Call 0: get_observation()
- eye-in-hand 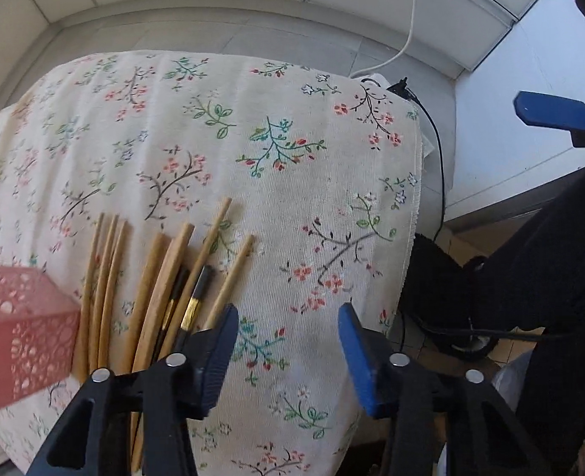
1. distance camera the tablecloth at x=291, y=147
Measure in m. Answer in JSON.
{"value_m": 0.166}
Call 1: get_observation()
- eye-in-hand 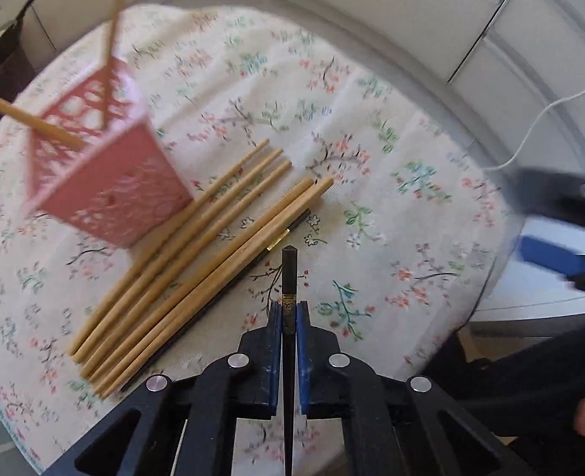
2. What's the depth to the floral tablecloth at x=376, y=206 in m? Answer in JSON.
{"value_m": 0.193}
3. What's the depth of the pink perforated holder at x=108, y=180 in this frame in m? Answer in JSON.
{"value_m": 0.103}
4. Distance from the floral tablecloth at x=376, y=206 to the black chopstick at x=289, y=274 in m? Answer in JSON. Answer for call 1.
{"value_m": 0.105}
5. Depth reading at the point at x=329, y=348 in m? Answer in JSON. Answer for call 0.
{"value_m": 0.148}
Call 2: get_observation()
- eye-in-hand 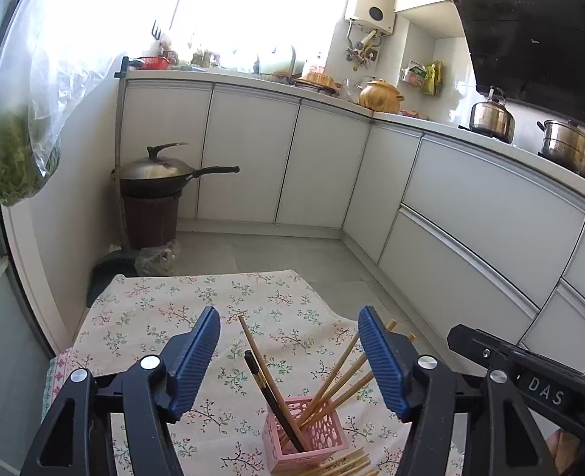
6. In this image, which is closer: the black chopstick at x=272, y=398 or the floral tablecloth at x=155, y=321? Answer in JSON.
{"value": "black chopstick"}
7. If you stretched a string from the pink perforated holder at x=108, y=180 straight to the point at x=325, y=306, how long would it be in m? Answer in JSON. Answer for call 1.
{"value_m": 0.149}
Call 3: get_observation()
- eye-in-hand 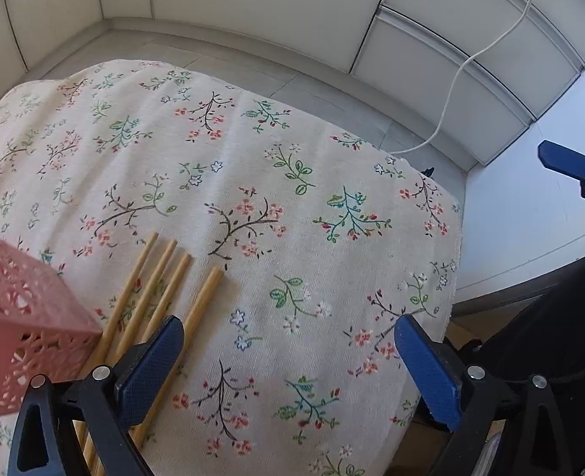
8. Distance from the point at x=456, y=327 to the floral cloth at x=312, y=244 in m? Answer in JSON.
{"value_m": 0.469}
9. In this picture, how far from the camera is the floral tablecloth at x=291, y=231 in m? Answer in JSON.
{"value_m": 0.171}
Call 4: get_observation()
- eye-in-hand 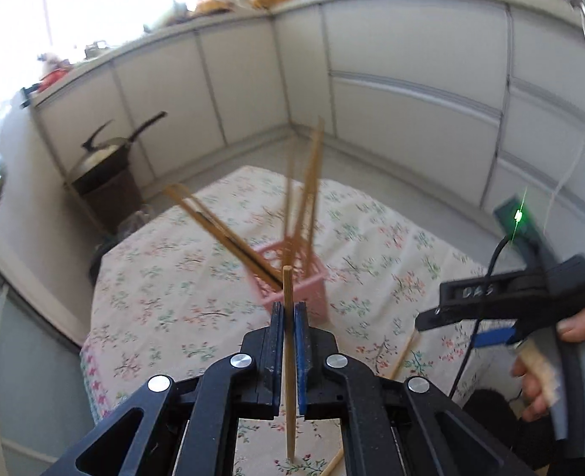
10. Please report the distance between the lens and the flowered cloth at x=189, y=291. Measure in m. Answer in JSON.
{"value_m": 0.392}
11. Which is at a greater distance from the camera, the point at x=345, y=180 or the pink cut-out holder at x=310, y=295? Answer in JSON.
{"value": "point at x=345, y=180"}
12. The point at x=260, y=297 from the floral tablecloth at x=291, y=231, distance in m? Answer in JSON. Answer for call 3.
{"value_m": 0.047}
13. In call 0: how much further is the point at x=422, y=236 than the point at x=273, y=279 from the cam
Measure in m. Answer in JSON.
{"value_m": 0.239}
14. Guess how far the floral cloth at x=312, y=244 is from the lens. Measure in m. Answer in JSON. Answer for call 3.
{"value_m": 0.170}
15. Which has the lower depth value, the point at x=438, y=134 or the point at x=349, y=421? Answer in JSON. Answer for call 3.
{"value": "point at x=349, y=421"}
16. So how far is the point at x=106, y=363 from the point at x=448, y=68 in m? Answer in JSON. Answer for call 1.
{"value_m": 0.812}
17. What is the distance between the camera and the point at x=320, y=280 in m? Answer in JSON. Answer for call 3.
{"value_m": 0.161}
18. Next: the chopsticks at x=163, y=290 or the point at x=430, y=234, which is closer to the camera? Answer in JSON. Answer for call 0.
{"value": "chopsticks at x=163, y=290"}
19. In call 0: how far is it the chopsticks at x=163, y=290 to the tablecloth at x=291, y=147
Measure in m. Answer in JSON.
{"value_m": 0.122}
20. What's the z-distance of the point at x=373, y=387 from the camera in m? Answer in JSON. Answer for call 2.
{"value_m": 0.389}
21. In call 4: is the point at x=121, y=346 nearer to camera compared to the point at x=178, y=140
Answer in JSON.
{"value": true}
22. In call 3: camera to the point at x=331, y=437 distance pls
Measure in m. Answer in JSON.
{"value_m": 0.123}
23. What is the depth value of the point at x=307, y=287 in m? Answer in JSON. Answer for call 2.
{"value_m": 0.621}
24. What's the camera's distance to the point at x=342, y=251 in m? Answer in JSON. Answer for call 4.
{"value_m": 0.412}
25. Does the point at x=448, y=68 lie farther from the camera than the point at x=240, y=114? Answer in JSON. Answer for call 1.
{"value": true}
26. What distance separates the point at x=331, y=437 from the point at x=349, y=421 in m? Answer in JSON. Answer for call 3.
{"value_m": 0.015}
